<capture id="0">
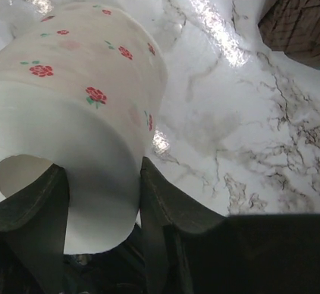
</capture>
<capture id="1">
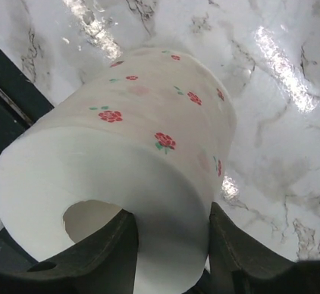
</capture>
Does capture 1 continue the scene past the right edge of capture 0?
no
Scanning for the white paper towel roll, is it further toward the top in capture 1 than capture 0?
no
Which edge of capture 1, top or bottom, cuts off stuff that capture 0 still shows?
bottom
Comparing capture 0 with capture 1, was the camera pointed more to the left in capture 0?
no
